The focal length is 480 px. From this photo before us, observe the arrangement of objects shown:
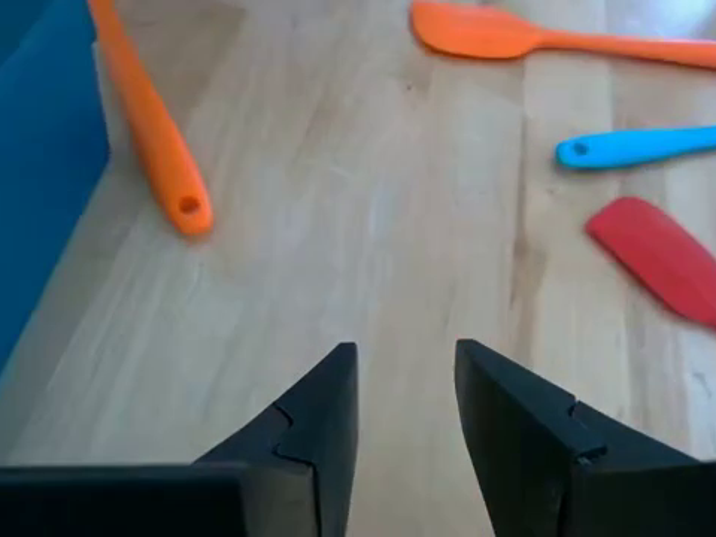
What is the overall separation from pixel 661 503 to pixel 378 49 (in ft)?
0.761

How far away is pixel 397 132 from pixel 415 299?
80 millimetres

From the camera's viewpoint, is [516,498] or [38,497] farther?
[516,498]

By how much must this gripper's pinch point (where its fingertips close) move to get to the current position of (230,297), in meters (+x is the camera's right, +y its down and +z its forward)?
(-0.053, -0.010, 0.055)

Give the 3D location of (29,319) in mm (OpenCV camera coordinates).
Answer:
(-103, 16, 149)

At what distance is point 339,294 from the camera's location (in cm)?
17.2

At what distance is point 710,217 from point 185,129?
236 millimetres

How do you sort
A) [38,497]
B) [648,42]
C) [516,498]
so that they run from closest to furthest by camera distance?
[38,497], [516,498], [648,42]

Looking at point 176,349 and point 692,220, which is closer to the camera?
point 176,349

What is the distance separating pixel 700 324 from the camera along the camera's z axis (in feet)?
0.630

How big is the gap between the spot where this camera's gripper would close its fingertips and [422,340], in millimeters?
61

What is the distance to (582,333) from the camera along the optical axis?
181 millimetres

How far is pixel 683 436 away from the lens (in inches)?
6.64

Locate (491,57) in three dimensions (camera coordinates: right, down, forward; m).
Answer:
(0.067, -0.107, 0.244)

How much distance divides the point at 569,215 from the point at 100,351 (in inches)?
7.35

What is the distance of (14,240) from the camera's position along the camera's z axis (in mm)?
133

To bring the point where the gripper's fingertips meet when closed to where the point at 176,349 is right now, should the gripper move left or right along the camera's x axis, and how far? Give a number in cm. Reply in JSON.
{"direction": "left", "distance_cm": 6.8}

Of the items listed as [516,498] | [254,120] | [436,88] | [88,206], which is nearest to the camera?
[516,498]

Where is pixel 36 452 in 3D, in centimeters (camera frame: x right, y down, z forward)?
(-9.0, 5.2, 13.3)

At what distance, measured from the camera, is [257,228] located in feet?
0.586

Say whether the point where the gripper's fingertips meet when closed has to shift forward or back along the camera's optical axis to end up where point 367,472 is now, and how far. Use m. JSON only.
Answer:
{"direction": "forward", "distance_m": 0.037}

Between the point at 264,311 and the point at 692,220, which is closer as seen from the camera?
the point at 264,311

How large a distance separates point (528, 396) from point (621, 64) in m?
0.258

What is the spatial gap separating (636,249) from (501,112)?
0.285ft

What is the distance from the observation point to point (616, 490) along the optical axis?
0.163 ft

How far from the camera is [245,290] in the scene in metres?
0.167

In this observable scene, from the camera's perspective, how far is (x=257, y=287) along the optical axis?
6.62 inches
